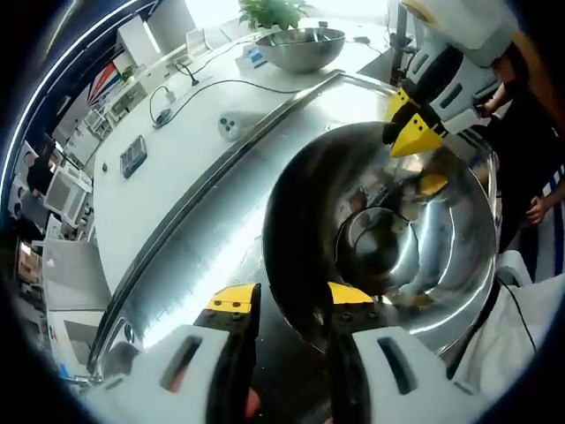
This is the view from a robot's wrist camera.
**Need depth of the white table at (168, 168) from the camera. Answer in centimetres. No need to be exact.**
37 cm

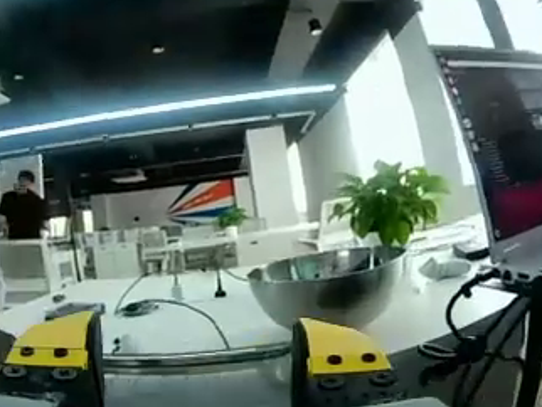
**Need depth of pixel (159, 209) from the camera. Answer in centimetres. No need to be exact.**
559 cm

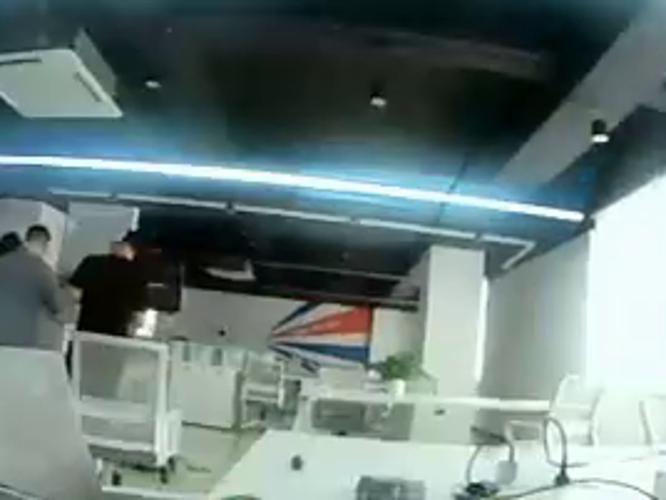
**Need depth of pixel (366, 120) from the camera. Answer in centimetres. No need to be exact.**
397 cm

